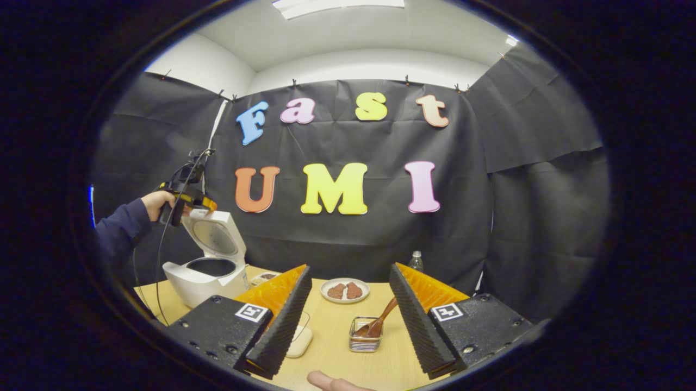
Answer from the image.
### Tell me how far into the scene the small dish tray at pixel (263, 277) sits, measured from the camera. Answer in mm. Leave out the unit.
680

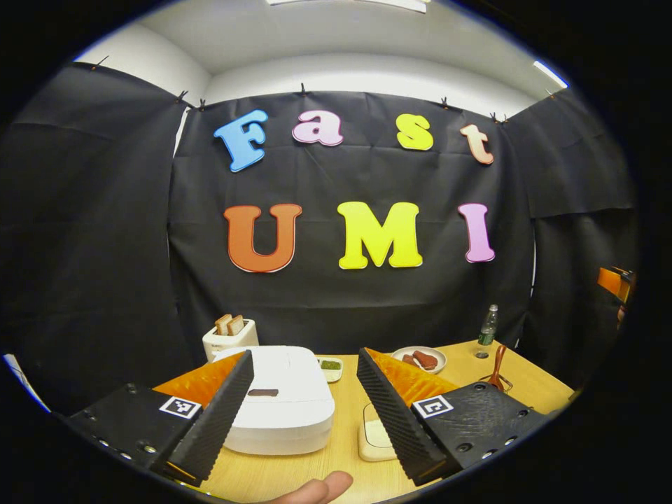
### Tell me how far into the scene the point at (355, 393) sits, measured from the camera. Answer in mm. Leave out the unit.
491

